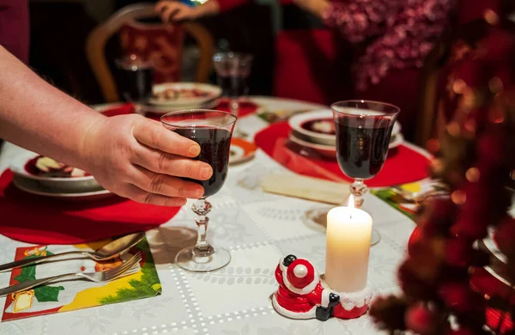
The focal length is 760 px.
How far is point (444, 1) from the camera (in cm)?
158.6
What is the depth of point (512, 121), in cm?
49.8
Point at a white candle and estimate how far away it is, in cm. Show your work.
Position in the image: (348, 248)
Opposite edges: (345, 291), (351, 195)
Apparent size = sqrt((351 - 345)**2 + (291 - 195)**2) = 96 px
Actual size ~ 9.3 cm
Distance from the camera = focal length * actual size / apparent size = 760 * 9.3 / 96 = 73.6 cm
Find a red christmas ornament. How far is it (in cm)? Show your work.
Position in the image: (313, 294)
Opposite edges: (275, 279), (366, 312)
Apparent size = sqrt((366 - 275)**2 + (312 - 279)**2) = 97 px
Actual size ~ 9.0 cm
Distance from the camera = focal length * actual size / apparent size = 760 * 9.0 / 97 = 70.5 cm
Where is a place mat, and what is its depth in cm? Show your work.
Position in the image: (330, 168)
Opposite edges: (256, 144), (426, 175)
Apparent size = sqrt((426 - 256)**2 + (175 - 144)**2) = 173 px
Actual size ~ 25.1 cm
Distance from the camera = focal length * actual size / apparent size = 760 * 25.1 / 173 = 110.3 cm
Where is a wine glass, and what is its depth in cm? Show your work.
Position in the image: (219, 159)
Opposite edges: (205, 109), (205, 271)
Apparent size = 271 - 109 = 162 px
Actual size ~ 17.1 cm
Distance from the camera = focal length * actual size / apparent size = 760 * 17.1 / 162 = 80.2 cm
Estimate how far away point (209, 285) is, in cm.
77.2
